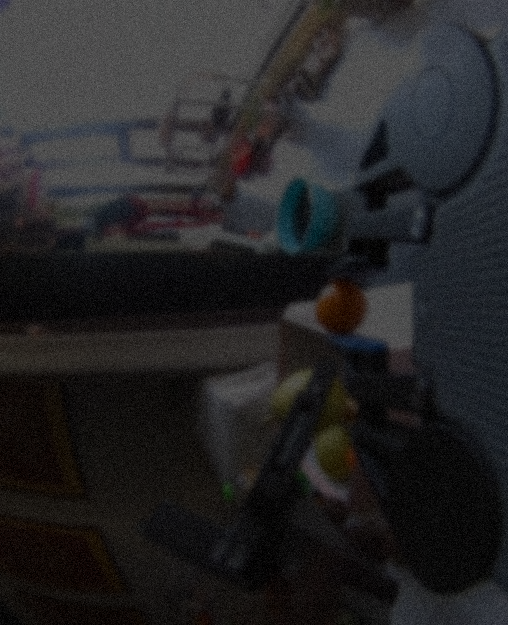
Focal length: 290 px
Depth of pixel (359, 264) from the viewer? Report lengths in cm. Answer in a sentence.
The camera sees pixel (359, 264) at a depth of 9.8 cm.
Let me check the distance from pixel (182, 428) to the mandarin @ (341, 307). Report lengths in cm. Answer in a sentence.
Between pixel (182, 428) and the mandarin @ (341, 307), the distance is 111.4 cm.
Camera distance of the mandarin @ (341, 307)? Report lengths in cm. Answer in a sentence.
The mandarin @ (341, 307) has a depth from the camera of 12.5 cm.
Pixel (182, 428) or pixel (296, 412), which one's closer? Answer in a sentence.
Looking at pixel (296, 412) and pixel (182, 428), what sits nearer the lens is pixel (296, 412).
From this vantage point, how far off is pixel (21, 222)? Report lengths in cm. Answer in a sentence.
The camera sees pixel (21, 222) at a depth of 154.8 cm.
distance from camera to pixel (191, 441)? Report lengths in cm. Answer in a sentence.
The range from the camera to pixel (191, 441) is 106.3 cm.
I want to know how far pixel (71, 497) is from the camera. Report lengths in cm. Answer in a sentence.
The distance between the lens and pixel (71, 497) is 103.8 cm.
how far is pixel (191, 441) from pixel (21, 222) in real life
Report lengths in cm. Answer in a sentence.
The estimated distance from pixel (191, 441) to pixel (21, 222) is 198.6 cm.
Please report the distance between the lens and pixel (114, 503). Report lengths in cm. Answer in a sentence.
Pixel (114, 503) appears at a camera distance of 111.9 cm.
